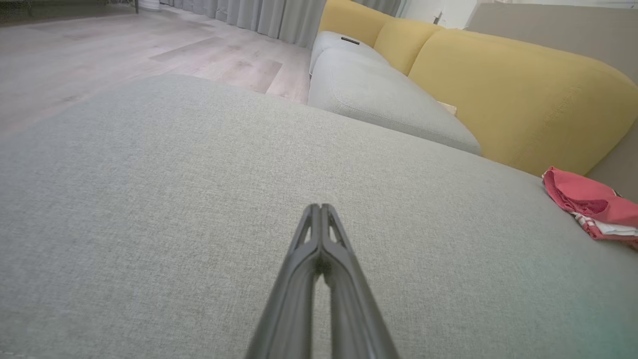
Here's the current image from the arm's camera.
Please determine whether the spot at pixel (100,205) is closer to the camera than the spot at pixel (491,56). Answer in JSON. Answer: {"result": true}
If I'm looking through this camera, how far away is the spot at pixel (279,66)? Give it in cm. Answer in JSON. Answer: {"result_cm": 219.5}
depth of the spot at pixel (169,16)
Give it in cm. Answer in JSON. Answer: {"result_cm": 253.1}
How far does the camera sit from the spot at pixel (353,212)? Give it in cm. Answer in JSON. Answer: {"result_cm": 25.4}
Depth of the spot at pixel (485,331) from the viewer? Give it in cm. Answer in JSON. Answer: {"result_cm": 20.4}
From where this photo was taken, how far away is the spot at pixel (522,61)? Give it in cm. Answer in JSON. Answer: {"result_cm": 78.4}
